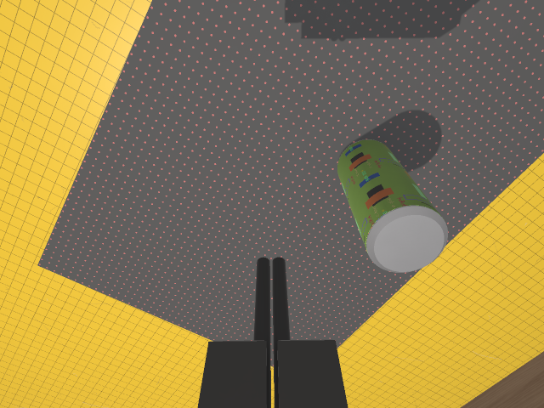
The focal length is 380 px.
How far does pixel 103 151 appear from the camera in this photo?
35.5cm

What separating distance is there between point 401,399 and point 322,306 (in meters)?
0.219

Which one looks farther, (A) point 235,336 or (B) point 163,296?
(A) point 235,336

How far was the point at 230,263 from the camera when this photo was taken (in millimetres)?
418

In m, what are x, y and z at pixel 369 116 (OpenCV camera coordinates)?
(0.088, -0.079, 0.339)

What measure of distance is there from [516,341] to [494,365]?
1.95 inches

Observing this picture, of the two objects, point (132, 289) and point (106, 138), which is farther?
point (132, 289)

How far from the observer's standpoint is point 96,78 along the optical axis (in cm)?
32.4

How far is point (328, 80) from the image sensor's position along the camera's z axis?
323 millimetres

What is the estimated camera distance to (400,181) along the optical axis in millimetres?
266

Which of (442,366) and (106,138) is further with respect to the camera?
(442,366)

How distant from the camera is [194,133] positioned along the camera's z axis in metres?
0.346

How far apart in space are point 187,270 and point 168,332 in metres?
0.106

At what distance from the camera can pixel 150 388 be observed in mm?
525

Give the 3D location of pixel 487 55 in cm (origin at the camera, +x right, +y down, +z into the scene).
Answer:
(18.0, -12.4, 31.4)

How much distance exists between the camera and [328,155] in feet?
1.171

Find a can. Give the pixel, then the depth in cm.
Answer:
[390,209], 23.8 cm

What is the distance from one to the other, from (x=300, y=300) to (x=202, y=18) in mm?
313
